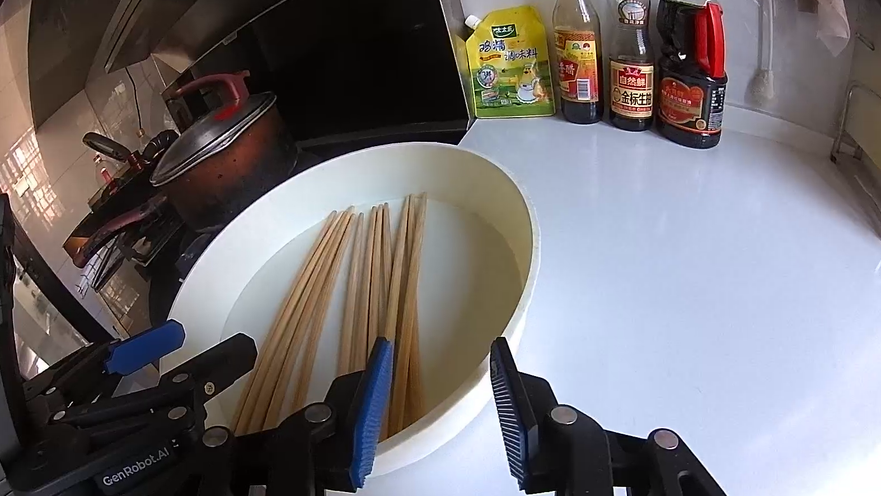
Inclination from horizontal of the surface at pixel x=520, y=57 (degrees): 68 degrees
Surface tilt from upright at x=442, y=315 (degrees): 89 degrees
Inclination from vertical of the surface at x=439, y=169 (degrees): 9 degrees
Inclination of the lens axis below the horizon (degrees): 41 degrees
